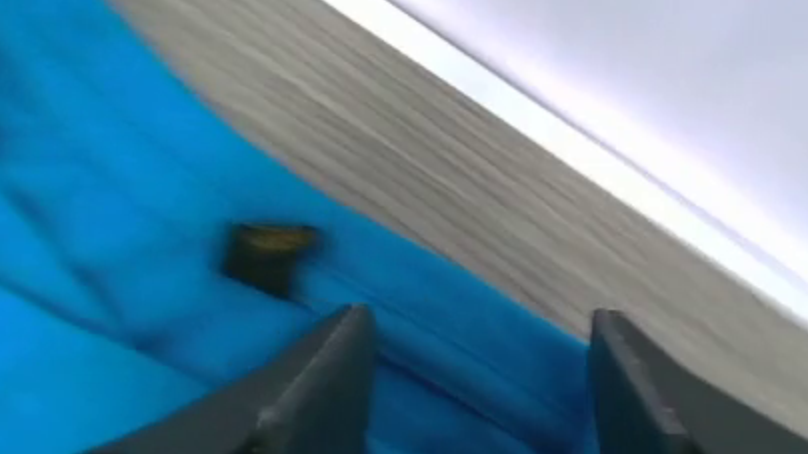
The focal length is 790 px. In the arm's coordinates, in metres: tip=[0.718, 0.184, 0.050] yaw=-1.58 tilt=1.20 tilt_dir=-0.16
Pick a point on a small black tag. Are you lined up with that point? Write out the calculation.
Small black tag: at (263, 253)
Where the gripper would land, going straight down: (460, 339)
Error right in the image ≈ -0.040 m
Error up in the image ≈ 0.014 m
Image right, in the arm's axes = (cos(yaw), sin(yaw)) = (cos(-1.58), sin(-1.58)) = (-0.009, -1.000)
Image up, in the arm's axes = (-sin(yaw), cos(yaw)) = (1.000, -0.009)
Move = error right × image right + error up × image up = -0.040 × (-0.009, -1.000) + 0.014 × (1.000, -0.009) = (0.014, 0.040) m
Target = tip + move = (0.718, 0.184) + (0.014, 0.040) = (0.732, 0.224) m
Length of the move = √(0.014² + 0.040²) = 0.042 m
Lined up (within 0.02 m)? 0.042 ≥ 0.02, so no
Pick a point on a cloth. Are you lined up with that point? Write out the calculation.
Cloth: at (45, 189)
Where the gripper would land, going straight down: (460, 339)
Error right in the image ≈ -0.079 m
Error up in the image ≈ 0.023 m
Image right, in the arm's axes = (cos(yaw), sin(yaw)) = (cos(-1.58), sin(-1.58)) = (-0.009, -1.000)
Image up, in the arm's axes = (-sin(yaw), cos(yaw)) = (1.000, -0.009)
Move = error right × image right + error up × image up = -0.079 × (-0.009, -1.000) + 0.023 × (1.000, -0.009) = (0.024, 0.079) m
Target = tip + move = (0.718, 0.184) + (0.024, 0.079) = (0.742, 0.263) m
Length of the move = √(0.024² + 0.079²) = 0.083 m
Lined up (within 0.02 m)? 0.083 ≥ 0.02, so no
